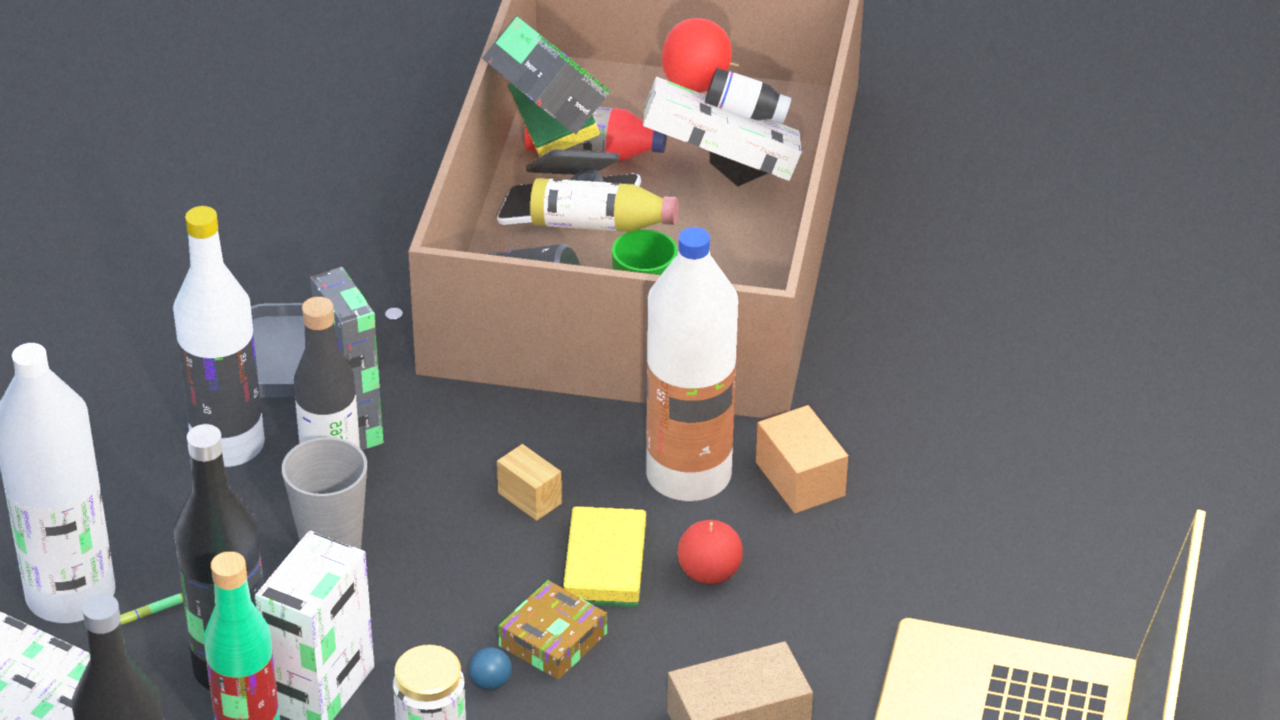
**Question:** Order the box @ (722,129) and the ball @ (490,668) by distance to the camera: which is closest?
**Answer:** the ball

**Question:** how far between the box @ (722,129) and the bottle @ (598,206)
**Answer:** 0.20 m

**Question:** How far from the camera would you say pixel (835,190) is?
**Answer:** 3.40 m

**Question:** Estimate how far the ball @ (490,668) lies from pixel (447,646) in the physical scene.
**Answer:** 0.08 m

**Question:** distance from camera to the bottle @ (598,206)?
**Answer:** 3.18 m

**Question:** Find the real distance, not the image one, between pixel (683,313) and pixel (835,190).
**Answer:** 0.58 m

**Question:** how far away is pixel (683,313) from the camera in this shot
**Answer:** 2.87 m

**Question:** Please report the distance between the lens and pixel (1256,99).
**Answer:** 3.55 m

